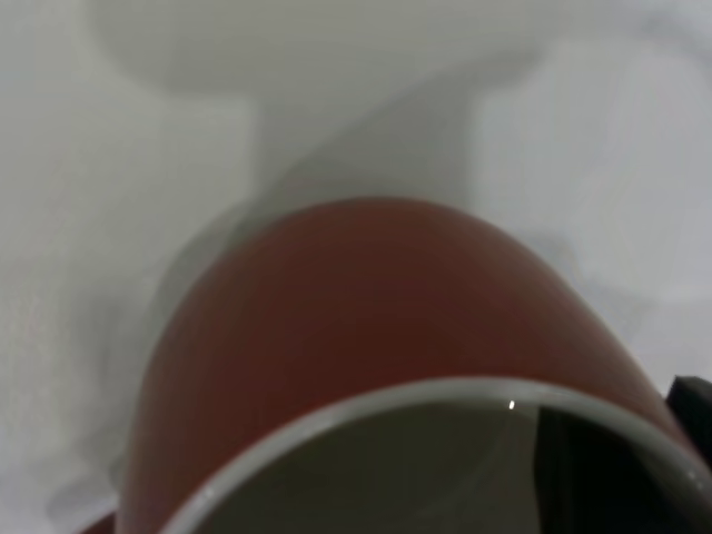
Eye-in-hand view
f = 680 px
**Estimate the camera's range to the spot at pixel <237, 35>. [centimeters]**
15.5 cm or so.

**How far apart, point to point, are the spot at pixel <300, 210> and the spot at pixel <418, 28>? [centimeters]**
About 5.0 cm, straight-line.

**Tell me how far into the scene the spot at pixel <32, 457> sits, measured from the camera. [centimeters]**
That's 17.5 cm.

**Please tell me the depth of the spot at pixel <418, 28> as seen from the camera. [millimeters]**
159 mm, roughly.

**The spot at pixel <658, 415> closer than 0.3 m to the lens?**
yes

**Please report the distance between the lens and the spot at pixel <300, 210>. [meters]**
I'd say 0.161 m.

